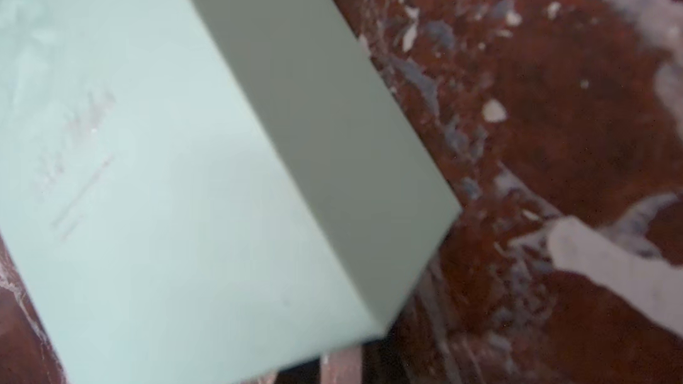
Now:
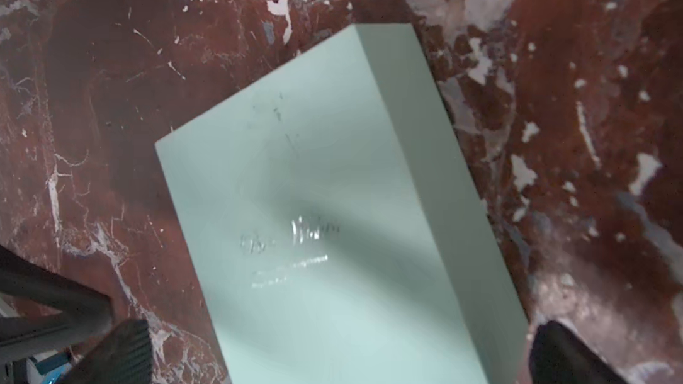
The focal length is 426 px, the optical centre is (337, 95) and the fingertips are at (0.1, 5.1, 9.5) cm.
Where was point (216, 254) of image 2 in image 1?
[14, 208]
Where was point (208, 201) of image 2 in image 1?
out of view
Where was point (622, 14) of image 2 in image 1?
out of view
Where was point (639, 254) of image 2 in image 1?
[587, 25]
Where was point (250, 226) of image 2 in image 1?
[36, 149]
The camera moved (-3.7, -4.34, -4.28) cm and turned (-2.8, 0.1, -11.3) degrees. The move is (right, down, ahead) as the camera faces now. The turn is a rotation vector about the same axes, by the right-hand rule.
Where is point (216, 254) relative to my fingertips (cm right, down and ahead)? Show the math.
Same point in image 1: (14, 208)
Lens distortion: small
Corrected for the turn = (14, 208) rotated by (2.8, -0.1, 11.3) degrees = (2, 121)
Disparity in x = 2 - 216 = -214 px
Pixels from centre = 2 - 337 = -335 px
Depth = (focal length · move right - pixels from centre · move ahead) / disparity = (426 · (-3.7) - (-335) · (-4.28)) / (-214) = (-1576.2 - 1433.8) / (-214) = -3010 / (-214) = 14.1 cm
Right of the camera ≈ -4.0 cm
Down from the camera ≈ 4.9 cm
Offset = (right, down, depth) - fingertips = (-4.0, 4.9, 14.1) - (0.1, 5.1, 9.5) = (-4.1, -0.2, 4.6) cm
Between the fingers? no
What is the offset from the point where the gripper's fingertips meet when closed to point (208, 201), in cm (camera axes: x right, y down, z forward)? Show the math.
Same point in image 1: out of view, so can't triangulate
Depth ≈ 14.1 cm
Right of the camera ≈ -4.3 cm
Down from the camera ≈ 3.3 cm
Offset = (right, down, depth) - fingertips = (-4.3, 3.3, 14.1) - (0.1, 5.1, 9.5) = (-4.4, -1.8, 4.6) cm
Between the fingers? no
